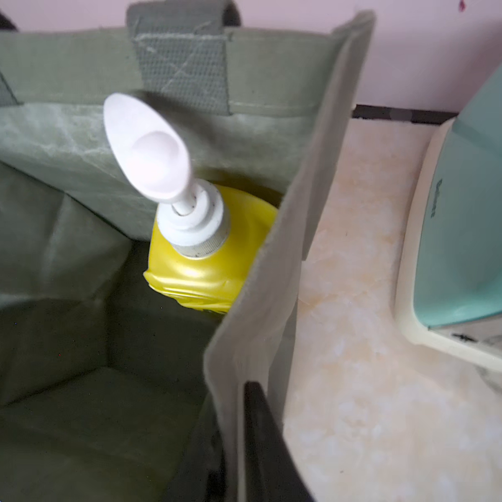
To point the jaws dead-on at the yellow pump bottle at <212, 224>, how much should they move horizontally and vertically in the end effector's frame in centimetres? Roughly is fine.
left by 1 and up by 4
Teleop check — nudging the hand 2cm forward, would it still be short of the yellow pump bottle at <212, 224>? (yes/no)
Yes.
